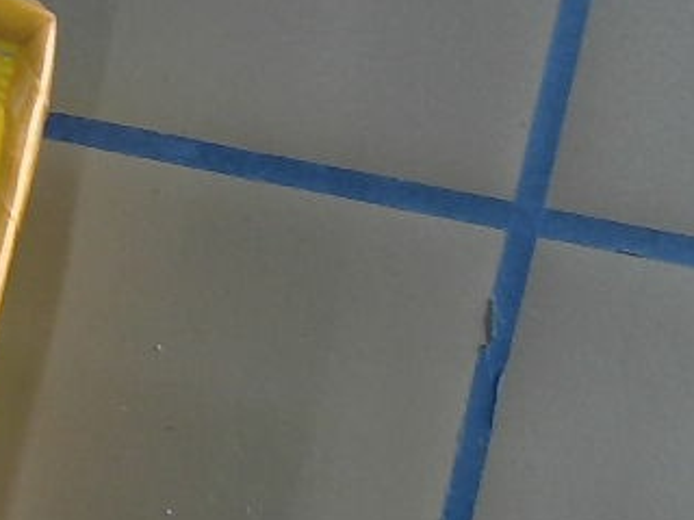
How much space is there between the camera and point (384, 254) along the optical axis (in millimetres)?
347

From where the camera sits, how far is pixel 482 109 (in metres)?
0.352

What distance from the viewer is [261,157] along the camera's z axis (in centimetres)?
35.1

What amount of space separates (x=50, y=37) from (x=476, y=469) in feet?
0.637

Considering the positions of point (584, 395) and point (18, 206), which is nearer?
point (18, 206)

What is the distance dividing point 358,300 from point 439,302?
0.027 m

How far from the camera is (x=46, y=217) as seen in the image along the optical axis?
0.349m

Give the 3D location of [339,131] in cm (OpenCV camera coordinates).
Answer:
(-0.3, -4.4, 35.1)

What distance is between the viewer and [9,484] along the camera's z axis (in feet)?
1.115

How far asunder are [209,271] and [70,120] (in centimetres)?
7.4

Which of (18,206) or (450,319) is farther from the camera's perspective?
(450,319)

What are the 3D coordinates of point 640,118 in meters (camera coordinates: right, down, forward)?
(0.098, -0.047, 0.351)

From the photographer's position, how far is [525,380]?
0.343m

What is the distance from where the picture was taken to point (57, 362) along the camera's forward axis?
0.344m

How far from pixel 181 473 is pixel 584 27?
0.205 metres

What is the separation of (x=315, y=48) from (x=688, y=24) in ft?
0.409

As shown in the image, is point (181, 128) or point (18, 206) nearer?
point (18, 206)

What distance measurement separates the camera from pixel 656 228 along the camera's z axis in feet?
1.138

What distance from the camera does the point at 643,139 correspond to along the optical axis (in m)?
0.350

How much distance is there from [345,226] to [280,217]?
0.023 metres

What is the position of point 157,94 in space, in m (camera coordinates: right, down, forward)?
(-0.067, -0.059, 0.353)
